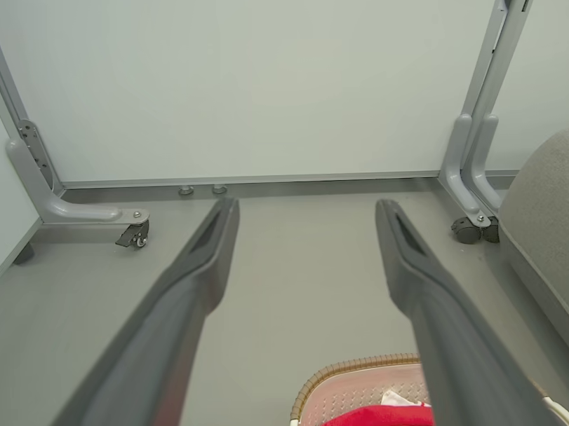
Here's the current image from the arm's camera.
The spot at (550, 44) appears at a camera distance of 685 millimeters.
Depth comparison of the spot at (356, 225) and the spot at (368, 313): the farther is the spot at (356, 225).
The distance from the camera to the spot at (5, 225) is 615 millimeters.
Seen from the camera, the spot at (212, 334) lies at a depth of 615 millimeters.
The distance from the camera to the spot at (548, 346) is 585 millimeters.
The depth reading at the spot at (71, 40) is 620 millimeters.
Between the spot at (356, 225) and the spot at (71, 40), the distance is 706 millimeters.
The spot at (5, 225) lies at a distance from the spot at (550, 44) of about 1153 millimeters.
